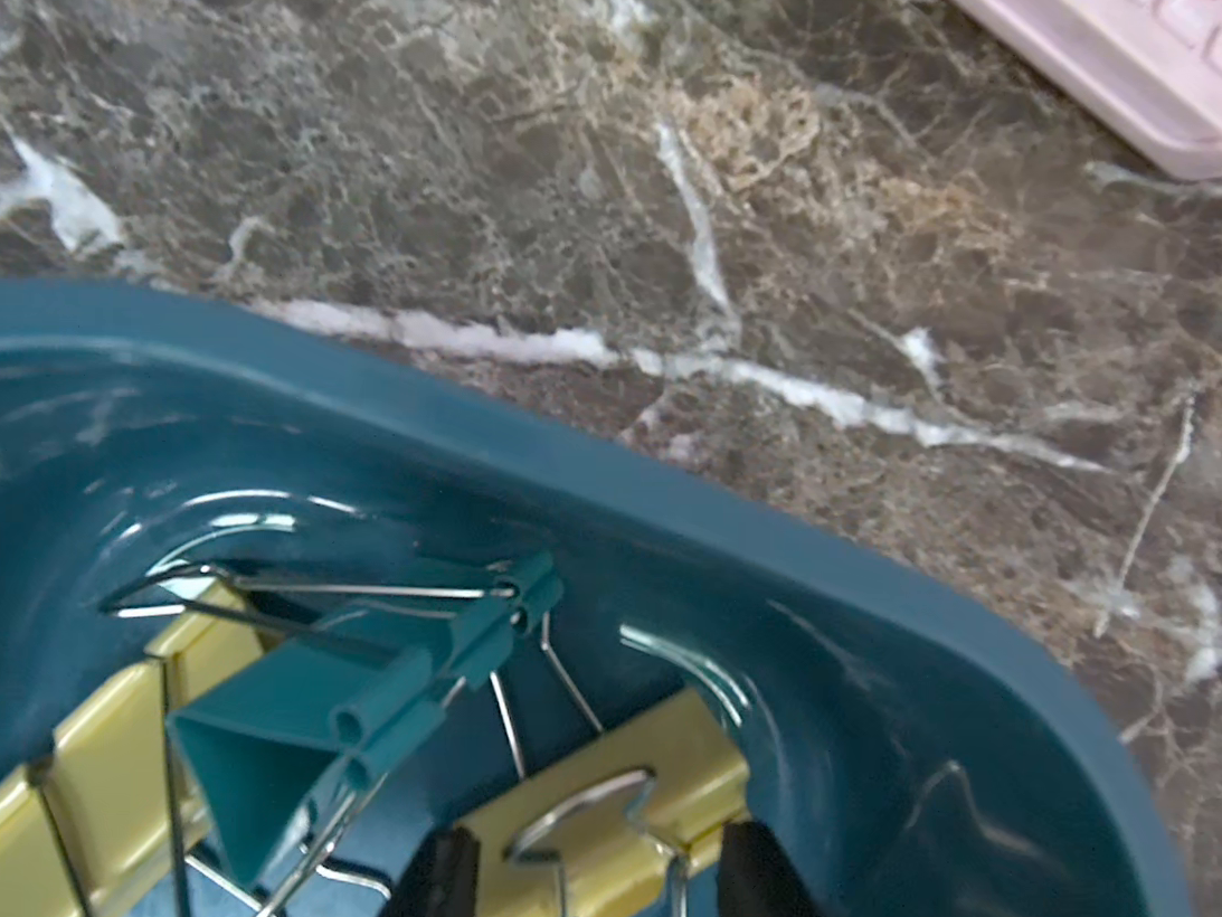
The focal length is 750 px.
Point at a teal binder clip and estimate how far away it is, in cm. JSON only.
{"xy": [278, 760], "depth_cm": 8.0}
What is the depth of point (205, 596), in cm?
11.5
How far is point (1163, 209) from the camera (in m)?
0.159
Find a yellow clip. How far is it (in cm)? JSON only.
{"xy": [674, 741], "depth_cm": 12.4}
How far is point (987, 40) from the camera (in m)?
0.152
